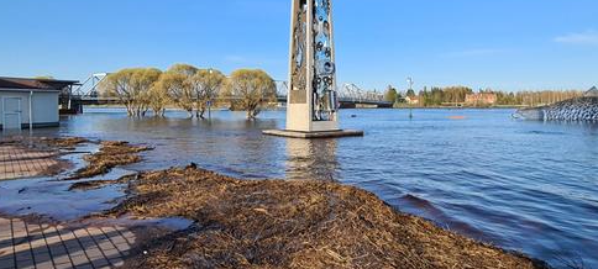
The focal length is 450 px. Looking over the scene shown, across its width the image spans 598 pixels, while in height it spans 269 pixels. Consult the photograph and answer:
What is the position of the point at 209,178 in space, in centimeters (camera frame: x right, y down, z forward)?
(-181, 88, 905)

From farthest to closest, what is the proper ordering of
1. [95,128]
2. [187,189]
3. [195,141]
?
1. [95,128]
2. [195,141]
3. [187,189]

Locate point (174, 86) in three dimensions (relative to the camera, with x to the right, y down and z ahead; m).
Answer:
(-19.48, -7.50, 69.80)

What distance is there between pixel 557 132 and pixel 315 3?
69.0 ft

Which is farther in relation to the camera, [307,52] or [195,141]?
[307,52]

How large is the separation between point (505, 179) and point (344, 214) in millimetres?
7288

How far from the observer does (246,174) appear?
11.7 m

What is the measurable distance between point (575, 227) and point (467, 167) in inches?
280

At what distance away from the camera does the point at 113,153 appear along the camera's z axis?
48.5 feet

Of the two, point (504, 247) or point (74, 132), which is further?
point (74, 132)

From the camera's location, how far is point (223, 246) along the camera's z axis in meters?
4.63

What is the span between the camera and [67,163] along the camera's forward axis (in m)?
11.9

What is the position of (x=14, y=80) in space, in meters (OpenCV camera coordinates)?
(-21.81, -4.14, 34.17)

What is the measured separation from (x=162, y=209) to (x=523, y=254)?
4638 millimetres

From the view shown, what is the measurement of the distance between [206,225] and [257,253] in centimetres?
130

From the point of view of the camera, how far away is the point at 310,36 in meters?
27.7

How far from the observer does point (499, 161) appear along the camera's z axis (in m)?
15.5

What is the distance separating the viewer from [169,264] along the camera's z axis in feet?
13.2

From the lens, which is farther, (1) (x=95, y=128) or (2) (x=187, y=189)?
(1) (x=95, y=128)

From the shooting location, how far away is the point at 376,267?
13.1ft

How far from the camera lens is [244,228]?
5329 mm

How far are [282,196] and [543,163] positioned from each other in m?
11.5

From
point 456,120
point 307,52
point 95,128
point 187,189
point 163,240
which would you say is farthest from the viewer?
point 456,120
